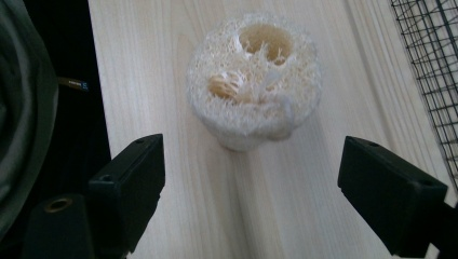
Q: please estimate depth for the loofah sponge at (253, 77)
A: 0.100 m
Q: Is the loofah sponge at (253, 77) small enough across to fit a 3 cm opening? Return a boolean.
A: false
